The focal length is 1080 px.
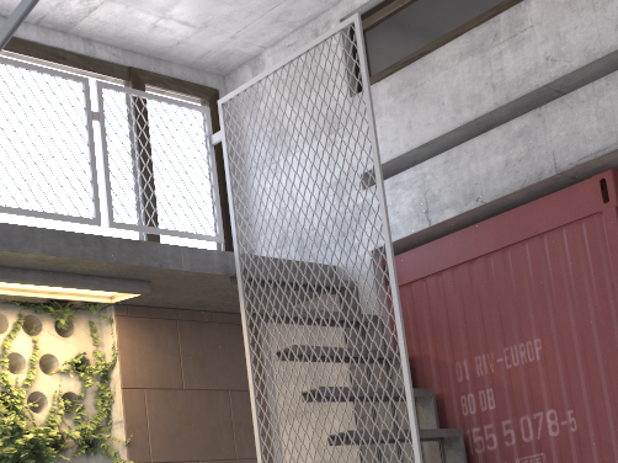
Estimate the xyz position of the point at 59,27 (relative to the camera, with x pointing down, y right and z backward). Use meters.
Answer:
(-1.41, -1.73, -8.00)

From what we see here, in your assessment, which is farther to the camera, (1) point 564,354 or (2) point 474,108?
(2) point 474,108

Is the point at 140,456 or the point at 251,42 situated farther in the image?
the point at 251,42

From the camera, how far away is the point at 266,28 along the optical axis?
27.2 feet

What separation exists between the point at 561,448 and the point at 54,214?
3.23m

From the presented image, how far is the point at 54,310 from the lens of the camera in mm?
7114

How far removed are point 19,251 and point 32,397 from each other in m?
1.41

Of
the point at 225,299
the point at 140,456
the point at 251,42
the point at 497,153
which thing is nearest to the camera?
the point at 497,153

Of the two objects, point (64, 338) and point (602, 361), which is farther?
point (64, 338)

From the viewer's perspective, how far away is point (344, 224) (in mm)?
7707

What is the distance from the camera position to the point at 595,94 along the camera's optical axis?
245 inches

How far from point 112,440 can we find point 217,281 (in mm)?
1247

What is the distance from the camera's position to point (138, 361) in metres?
7.36

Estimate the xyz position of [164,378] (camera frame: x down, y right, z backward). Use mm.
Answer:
(1012, -986, -7457)

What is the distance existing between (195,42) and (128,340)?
94.3 inches

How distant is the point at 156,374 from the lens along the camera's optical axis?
24.4 feet

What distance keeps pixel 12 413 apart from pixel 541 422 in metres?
3.28

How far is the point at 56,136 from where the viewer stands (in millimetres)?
7768

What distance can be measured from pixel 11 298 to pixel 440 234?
279cm

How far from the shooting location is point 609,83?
6147 mm

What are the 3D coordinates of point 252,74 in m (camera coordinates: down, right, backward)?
(-1.21, -0.42, -8.69)

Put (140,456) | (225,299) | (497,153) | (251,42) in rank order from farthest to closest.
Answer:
(251,42), (225,299), (140,456), (497,153)

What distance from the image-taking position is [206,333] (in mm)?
7811
